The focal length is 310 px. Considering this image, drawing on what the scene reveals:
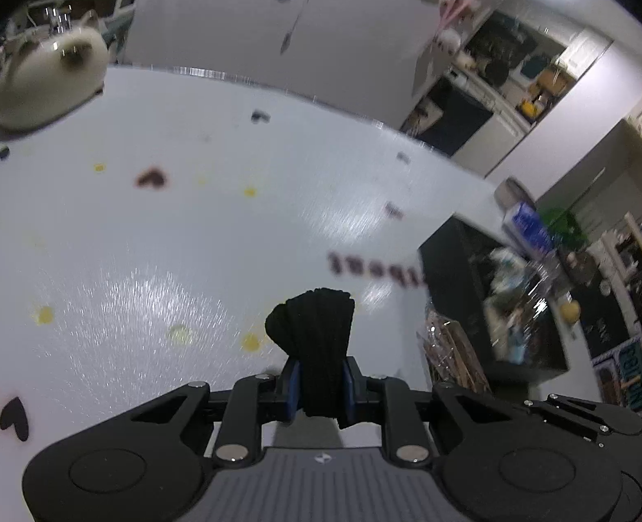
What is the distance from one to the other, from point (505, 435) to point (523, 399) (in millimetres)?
367

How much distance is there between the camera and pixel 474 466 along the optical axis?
0.047 m

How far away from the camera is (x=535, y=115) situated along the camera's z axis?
157.9 cm

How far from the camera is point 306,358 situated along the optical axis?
13.1 cm

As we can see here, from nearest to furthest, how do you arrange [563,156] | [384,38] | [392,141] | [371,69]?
1. [392,141]
2. [384,38]
3. [371,69]
4. [563,156]

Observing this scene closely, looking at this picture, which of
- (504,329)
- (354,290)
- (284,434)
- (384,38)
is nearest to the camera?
(284,434)

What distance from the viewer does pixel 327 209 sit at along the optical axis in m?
0.336

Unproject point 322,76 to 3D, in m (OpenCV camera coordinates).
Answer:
(0.006, -0.690, 0.986)

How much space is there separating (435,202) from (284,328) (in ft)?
1.340

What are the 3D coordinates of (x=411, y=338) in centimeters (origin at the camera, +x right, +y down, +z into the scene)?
(8.8, 7.5, 28.3)

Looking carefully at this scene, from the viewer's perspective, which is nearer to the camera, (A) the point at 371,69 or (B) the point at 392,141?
(B) the point at 392,141

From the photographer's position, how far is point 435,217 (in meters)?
0.442

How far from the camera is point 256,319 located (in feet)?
0.743

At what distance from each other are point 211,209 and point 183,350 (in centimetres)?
13.4

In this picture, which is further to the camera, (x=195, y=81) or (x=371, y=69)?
(x=371, y=69)

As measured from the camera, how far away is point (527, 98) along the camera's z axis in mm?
1937

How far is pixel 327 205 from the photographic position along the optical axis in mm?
340

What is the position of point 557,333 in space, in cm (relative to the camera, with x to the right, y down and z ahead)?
(32.5, 8.9, 31.7)

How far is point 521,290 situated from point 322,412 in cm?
33.8

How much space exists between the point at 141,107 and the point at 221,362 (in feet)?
1.103

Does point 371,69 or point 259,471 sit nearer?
point 259,471

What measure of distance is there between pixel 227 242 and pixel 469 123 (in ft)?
4.742

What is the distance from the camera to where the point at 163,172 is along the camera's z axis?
0.873ft
